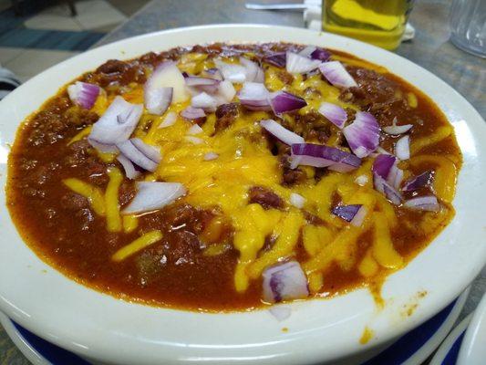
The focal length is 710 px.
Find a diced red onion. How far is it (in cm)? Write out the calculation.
Position in the image: (323, 157)
Opposite edges: (292, 152), (360, 162)
Size in the image = sqrt((360 - 292)^2 + (162 - 152)^2) = 69 px
Physical size ≈ 2.4 cm
Depth = focal length * physical size / size in the image = 710 * 2.4 / 69 = 24.7 cm
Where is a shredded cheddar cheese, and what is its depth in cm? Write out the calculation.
Position in the image: (138, 245)
Opposite edges: (112, 259), (161, 233)
Size in the image = sqrt((161 - 112)^2 + (259 - 233)^2) = 55 px
Physical size ≈ 1.8 cm
Depth = focal length * physical size / size in the image = 710 * 1.8 / 55 = 23.2 cm
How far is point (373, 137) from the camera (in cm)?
26.1
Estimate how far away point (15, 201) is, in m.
0.244
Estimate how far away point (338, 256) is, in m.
0.222
